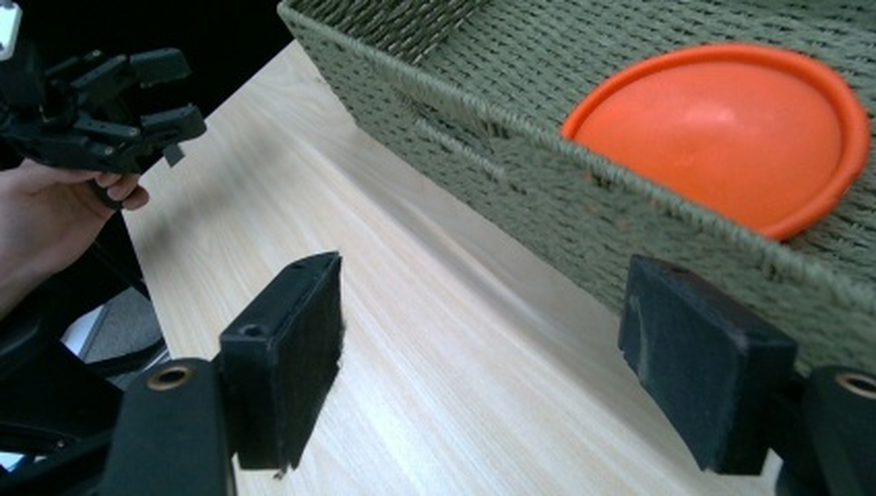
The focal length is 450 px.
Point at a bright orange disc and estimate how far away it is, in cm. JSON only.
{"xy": [726, 129], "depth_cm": 25.5}
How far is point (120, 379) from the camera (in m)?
1.36
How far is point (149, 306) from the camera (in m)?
1.56
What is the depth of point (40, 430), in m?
0.45
